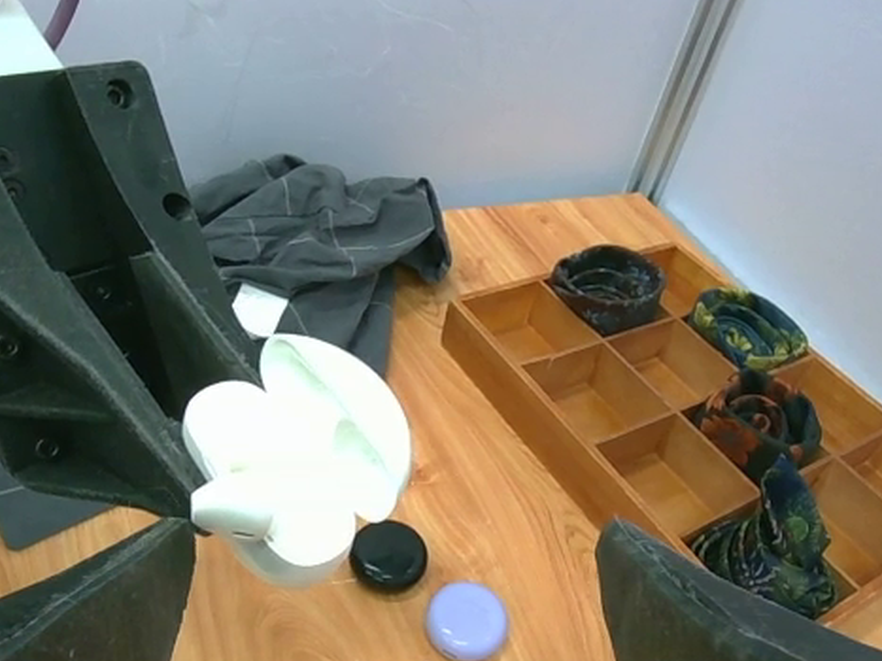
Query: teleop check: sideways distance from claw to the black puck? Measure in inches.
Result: Left 0.7 in.
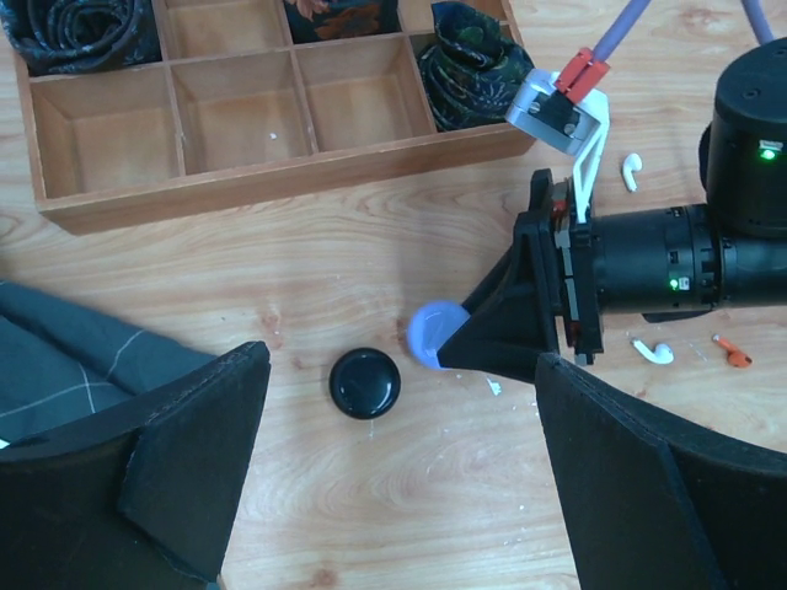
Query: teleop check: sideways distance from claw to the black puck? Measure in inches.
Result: Left 1.0 in.
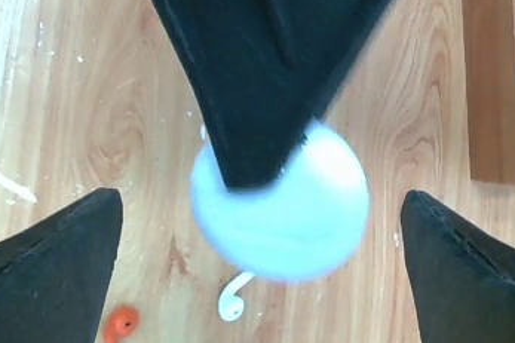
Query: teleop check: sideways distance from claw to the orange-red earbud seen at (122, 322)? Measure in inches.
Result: Left 3.2 in.
